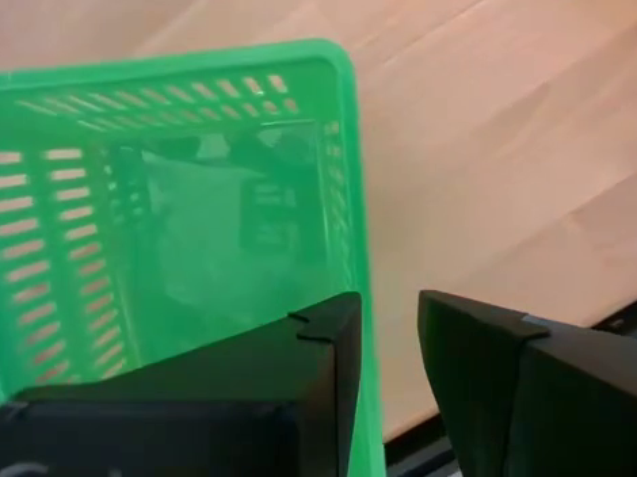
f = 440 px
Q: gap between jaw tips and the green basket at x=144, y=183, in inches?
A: Approx. 4.8in.
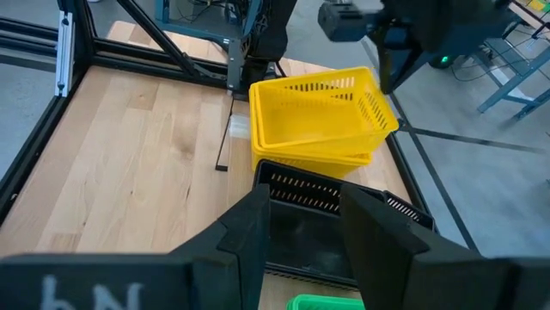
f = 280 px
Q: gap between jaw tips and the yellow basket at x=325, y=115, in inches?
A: Approx. 12.7in.
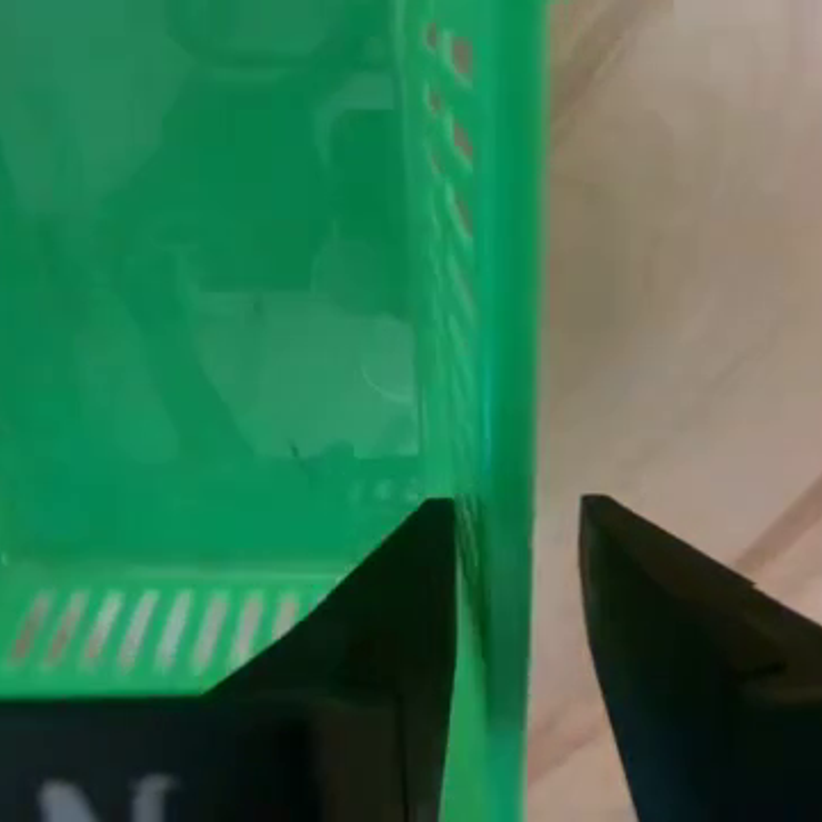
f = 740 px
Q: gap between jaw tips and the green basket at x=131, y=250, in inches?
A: Approx. 3.1in.
